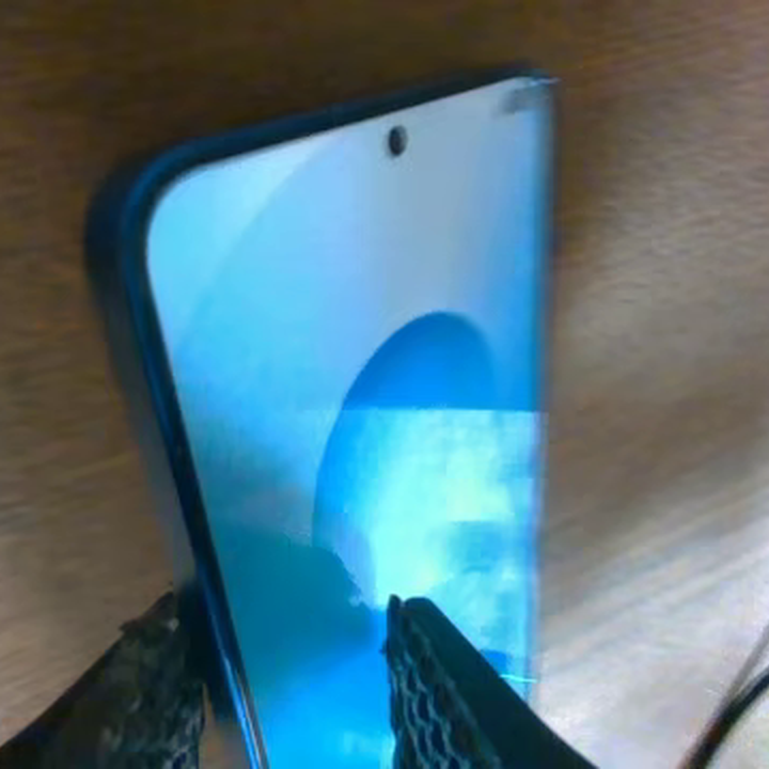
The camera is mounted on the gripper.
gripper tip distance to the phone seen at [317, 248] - 2 inches.
